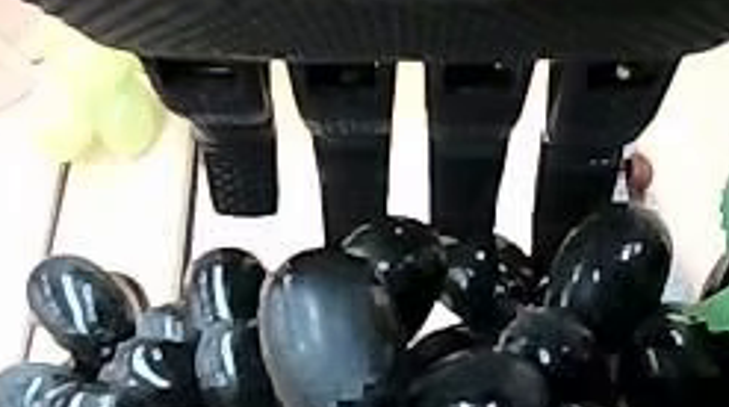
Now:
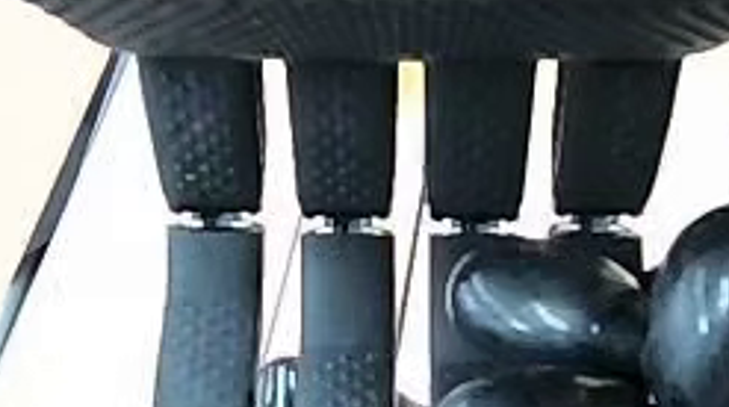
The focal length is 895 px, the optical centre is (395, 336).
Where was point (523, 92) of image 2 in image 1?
on the gripper
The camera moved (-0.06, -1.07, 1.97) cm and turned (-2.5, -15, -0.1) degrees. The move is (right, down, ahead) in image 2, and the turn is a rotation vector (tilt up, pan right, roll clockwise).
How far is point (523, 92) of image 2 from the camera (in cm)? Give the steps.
In image 1: it moves with the camera, so can't triangulate
Estimated depth ~ 11.2 cm
